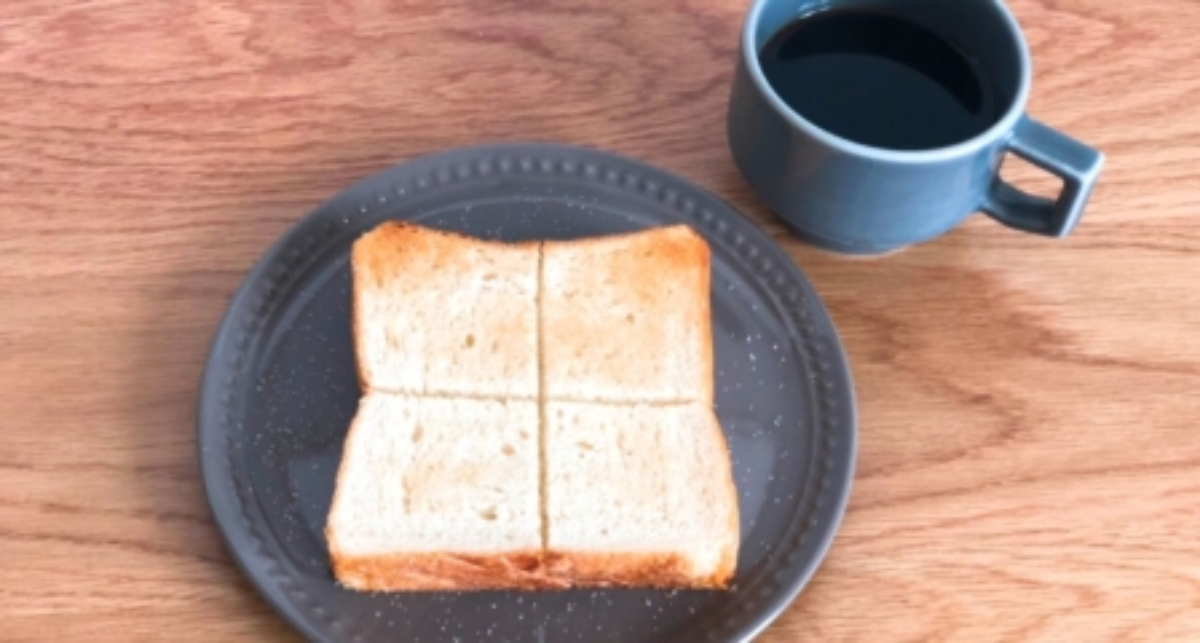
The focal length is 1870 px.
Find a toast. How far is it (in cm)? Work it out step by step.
Location: (531, 416)
Edges: (360, 411), (719, 427)
Span in the image = √((719 − 360)² + (427 − 411)²) = 359 px
Real span ≈ 10.6 cm
Depth = focal length × real span / span in the image = 1870 × 10.6 / 359 = 55.2 cm
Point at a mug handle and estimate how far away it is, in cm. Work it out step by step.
Location: (1056, 164)
Edges: (1019, 229), (1070, 137)
Span in the image = √((1070 − 1019)² + (229 − 137)²) = 105 px
Real span ≈ 3.1 cm
Depth = focal length × real span / span in the image = 1870 × 3.1 / 105 = 55.2 cm
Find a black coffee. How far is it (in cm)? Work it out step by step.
Location: (879, 81)
Edges: (764, 49), (1000, 113)
Span in the image = √((1000 − 764)² + (113 − 49)²) = 245 px
Real span ≈ 7.7 cm
Depth = focal length × real span / span in the image = 1870 × 7.7 / 245 = 58.8 cm
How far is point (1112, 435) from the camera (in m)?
0.576
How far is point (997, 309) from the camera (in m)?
0.600
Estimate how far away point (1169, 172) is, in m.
0.629
